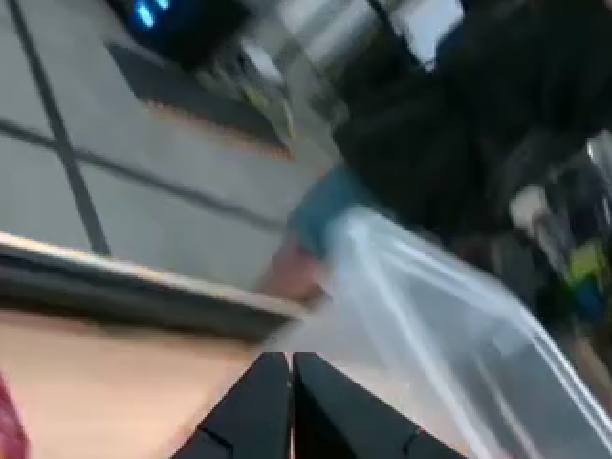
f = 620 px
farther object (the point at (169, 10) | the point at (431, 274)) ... the point at (169, 10)
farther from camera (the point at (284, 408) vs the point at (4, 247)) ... the point at (4, 247)
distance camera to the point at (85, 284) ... 11.0 in
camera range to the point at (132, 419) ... 10.5 in
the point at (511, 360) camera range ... 12.4 in
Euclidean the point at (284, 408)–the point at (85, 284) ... 8.8 in
